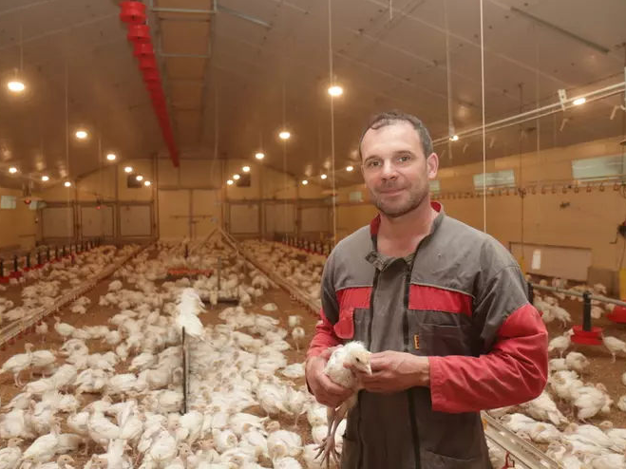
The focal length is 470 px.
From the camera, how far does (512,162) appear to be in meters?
9.72

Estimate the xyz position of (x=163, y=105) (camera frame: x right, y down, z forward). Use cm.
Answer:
(-305, -263, 951)

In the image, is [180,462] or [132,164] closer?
[180,462]

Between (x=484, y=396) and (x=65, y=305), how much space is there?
808 centimetres

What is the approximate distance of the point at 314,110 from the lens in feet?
36.1

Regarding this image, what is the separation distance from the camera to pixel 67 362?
4764 millimetres

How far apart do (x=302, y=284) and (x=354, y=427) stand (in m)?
7.79

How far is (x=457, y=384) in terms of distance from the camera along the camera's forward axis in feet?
3.64

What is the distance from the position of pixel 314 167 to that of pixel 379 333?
1790 cm

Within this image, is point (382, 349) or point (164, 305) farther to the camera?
point (164, 305)

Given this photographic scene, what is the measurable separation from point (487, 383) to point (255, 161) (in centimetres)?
2304

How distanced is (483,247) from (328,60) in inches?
295

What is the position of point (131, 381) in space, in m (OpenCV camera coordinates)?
(-1.54, 1.25, 3.94)

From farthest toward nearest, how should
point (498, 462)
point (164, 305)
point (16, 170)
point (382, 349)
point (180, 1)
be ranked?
1. point (16, 170)
2. point (164, 305)
3. point (180, 1)
4. point (498, 462)
5. point (382, 349)

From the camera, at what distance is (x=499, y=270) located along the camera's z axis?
1180 millimetres

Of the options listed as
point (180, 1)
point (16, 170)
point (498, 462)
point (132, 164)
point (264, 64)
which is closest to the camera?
point (498, 462)

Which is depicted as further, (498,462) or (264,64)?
(264,64)

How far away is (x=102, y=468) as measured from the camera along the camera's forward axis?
2.61 m

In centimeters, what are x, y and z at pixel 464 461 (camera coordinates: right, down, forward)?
(39, 58, 121)

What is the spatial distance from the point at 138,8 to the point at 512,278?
535 cm

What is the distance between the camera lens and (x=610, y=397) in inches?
154

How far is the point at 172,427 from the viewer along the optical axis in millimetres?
3103

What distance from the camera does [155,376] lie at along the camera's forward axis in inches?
159
